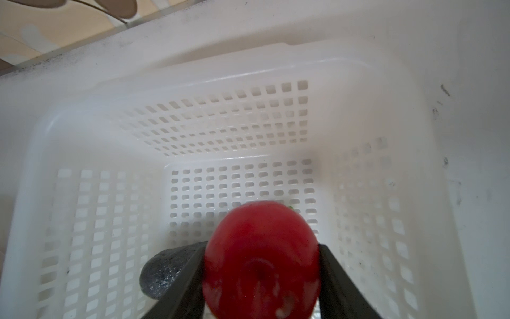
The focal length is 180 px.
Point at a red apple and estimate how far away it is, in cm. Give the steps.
Pixel: (261, 281)
Opposite edges: (204, 260), (319, 260)
Apparent size = 319 - 204 = 115 px
True size ≈ 5.1 cm
Depth = focal length * true size / apparent size = 180 * 5.1 / 115 = 8.0 cm
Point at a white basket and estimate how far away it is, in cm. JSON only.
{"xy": [301, 125], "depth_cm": 14.6}
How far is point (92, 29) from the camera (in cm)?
31.7
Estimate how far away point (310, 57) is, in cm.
10.2
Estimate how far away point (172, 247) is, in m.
0.207
